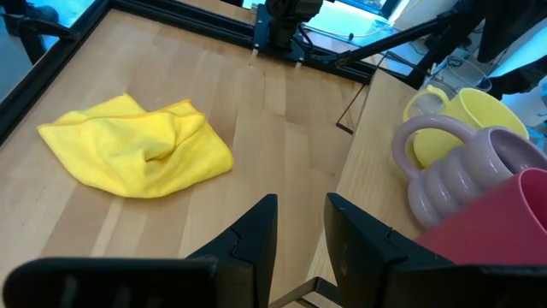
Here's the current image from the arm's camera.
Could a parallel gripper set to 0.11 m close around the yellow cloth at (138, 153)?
Nope.
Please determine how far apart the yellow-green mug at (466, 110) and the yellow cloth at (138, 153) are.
0.374 m.
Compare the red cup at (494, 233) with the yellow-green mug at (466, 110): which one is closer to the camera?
The red cup.
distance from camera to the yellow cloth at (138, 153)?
0.339 m.
